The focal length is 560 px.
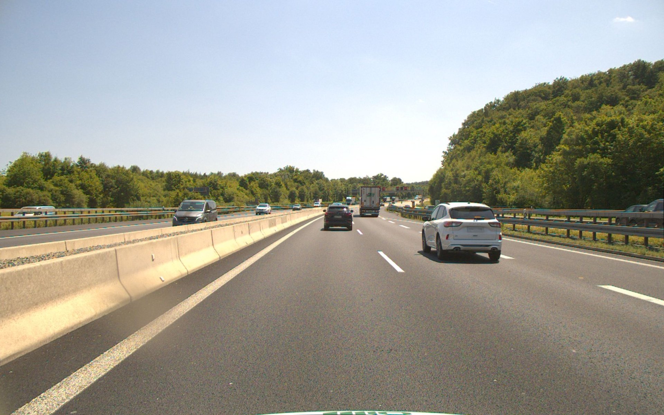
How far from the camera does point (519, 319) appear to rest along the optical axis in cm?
772

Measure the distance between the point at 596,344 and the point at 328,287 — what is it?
5145 mm

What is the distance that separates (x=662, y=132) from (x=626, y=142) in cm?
443

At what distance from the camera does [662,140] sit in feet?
227

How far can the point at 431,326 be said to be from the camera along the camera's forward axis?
7176mm

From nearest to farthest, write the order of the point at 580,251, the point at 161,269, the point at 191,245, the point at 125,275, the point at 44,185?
the point at 125,275, the point at 161,269, the point at 191,245, the point at 580,251, the point at 44,185

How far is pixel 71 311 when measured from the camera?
681cm

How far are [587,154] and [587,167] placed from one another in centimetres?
445

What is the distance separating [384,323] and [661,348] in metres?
3.19

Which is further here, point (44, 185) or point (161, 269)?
point (44, 185)

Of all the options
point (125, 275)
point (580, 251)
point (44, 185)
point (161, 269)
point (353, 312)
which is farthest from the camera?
point (44, 185)

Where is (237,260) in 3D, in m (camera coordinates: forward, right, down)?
(15.62, -2.80, 1.49)

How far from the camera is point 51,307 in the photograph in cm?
644

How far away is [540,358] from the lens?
573cm

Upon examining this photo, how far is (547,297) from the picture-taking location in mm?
9670

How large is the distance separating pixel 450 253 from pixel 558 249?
771 centimetres

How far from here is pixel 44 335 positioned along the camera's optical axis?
19.8 ft

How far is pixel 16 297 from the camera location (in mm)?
5827

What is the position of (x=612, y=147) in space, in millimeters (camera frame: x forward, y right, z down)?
(72357, 35709, -7038)

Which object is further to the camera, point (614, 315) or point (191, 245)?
point (191, 245)

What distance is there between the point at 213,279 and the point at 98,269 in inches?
150

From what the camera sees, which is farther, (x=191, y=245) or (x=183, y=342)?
(x=191, y=245)

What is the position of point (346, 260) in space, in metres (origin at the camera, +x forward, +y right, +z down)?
(15.83, 0.27, 1.53)
